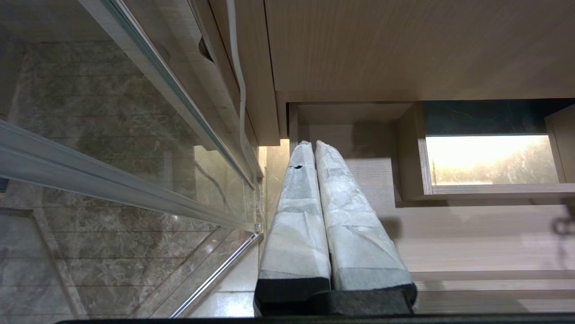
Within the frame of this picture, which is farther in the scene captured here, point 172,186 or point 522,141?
point 522,141

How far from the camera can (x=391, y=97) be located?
0.54m

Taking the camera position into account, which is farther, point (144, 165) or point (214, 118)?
point (214, 118)

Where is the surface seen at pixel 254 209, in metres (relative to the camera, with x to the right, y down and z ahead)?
(-0.102, 0.122, 0.900)

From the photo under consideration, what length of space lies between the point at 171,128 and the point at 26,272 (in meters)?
0.85

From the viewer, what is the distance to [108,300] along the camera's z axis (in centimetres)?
86.2

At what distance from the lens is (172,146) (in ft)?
1.02

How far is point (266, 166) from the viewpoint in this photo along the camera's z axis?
97.3 cm

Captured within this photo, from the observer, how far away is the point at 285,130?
0.68 meters

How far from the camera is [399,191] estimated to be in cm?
69.2

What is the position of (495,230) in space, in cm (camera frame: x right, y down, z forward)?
(48.0, 13.9, 67.5)

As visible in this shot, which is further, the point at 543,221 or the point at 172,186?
the point at 543,221

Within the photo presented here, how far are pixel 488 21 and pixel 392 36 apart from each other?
0.10m

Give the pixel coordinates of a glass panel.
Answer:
(112, 135)

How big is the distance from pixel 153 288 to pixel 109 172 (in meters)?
0.81

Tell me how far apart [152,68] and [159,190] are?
10.9 centimetres

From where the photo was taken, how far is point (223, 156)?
53.2 centimetres

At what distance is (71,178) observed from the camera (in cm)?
15.8
